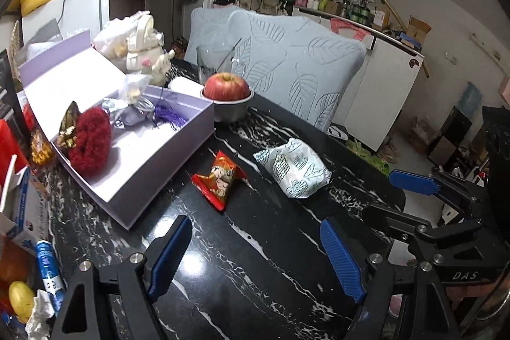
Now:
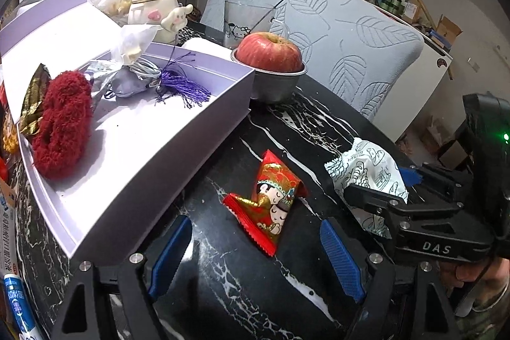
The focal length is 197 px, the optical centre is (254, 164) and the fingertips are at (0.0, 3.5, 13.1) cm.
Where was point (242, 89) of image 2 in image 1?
[205, 116]
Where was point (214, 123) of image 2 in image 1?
[188, 138]
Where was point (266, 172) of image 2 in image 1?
[216, 162]
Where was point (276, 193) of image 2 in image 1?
[220, 171]
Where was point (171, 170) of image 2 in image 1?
[163, 164]
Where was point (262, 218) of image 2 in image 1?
[212, 186]
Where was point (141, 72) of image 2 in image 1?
[141, 108]
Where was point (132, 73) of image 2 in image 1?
[135, 108]
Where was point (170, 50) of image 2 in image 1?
[159, 91]
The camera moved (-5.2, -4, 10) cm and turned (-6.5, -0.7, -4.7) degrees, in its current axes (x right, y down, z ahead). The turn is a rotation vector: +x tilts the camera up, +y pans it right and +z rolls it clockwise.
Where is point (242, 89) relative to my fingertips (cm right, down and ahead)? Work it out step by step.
Match in image 1: (205, 116)
Lens distortion: small
Corrected for the turn = (205, 116) rotated by (6.5, 0.7, 4.7) degrees = (211, 88)
Shift in x = 211 − 242 = -31 px
Pixels from centre = 211 − 254 = -43 px
Depth = (focal length × move right − pixels from centre × move ahead) ÷ shift = (197 × (-5.2) − (-43) × 10) ÷ (-31) = (-1024.4 − (-430)) ÷ (-31) = -594.4 ÷ (-31) = 19.2 cm
Right of the camera ≈ -1.2 cm
Down from the camera ≈ -7.8 cm
Offset = (right, down, depth) − fingertips = (-1.2, -7.8, 19.2) − (0.0, 3.5, 13.1) = (-1.2, -11.3, 6.1) cm
Would the fingertips close on that exact spot? no
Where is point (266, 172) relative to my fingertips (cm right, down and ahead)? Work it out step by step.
Match in image 1: (216, 162)
Lens distortion: small
Corrected for the turn = (216, 162) rotated by (6.5, 0.7, 4.7) degrees = (219, 137)
Shift in x = 219 − 266 = -47 px
Pixels from centre = 219 − 254 = -35 px
Depth = (focal length × move right − pixels from centre × move ahead) ÷ shift = (197 × (-5.2) − (-35) × 10) ÷ (-47) = (-1024.4 − (-350)) ÷ (-47) = -674.4 ÷ (-47) = 14.3 cm
Right of the camera = (x − centre x) × depth ÷ focal length = (266 − 254) × 14.3 ÷ 197 = 0.9 cm
Down from the camera = (y − centre y) × depth ÷ focal length = (172 − 164) × 14.3 ÷ 197 = 0.6 cm
Offset = (right, down, depth) − fingertips = (0.9, 0.6, 14.3) − (0.0, 3.5, 13.1) = (0.9, -2.9, 1.2) cm
Would the fingertips close on that exact spot? no
